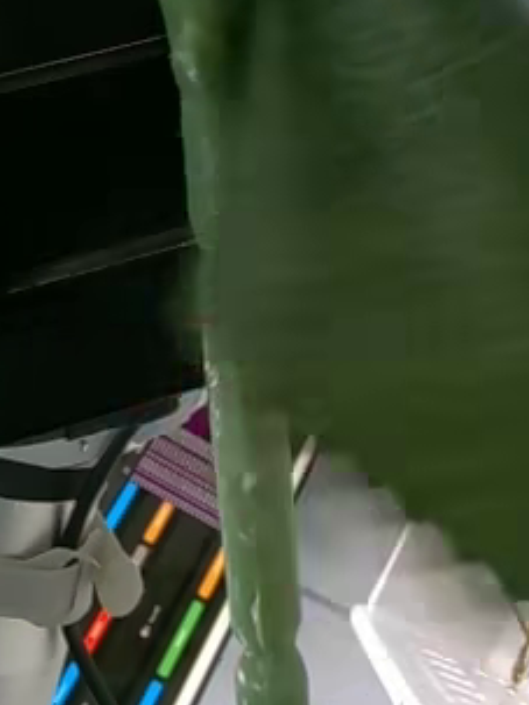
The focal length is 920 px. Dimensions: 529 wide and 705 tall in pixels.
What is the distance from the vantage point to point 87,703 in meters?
1.767

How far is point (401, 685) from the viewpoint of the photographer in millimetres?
551

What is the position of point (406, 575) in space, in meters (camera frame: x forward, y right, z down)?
(0.736, 0.113, 0.176)

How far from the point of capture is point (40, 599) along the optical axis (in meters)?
0.304

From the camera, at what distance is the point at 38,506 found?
0.978ft

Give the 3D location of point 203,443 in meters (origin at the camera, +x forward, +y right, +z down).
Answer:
(1.987, -0.129, 0.192)

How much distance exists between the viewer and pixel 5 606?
0.990 feet

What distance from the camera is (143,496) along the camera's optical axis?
1.915 metres

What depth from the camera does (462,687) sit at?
59.8 cm

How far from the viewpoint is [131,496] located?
6.258 feet

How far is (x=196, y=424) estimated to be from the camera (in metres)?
1.989
